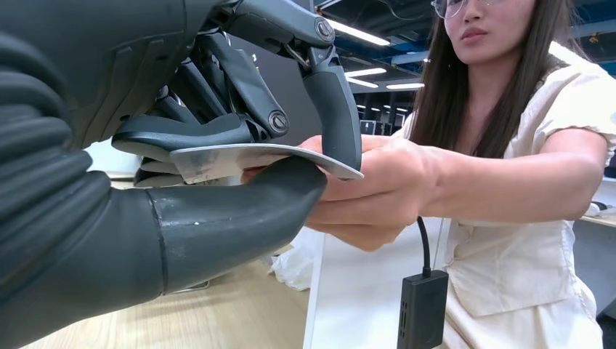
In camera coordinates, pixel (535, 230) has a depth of 50.1 cm.
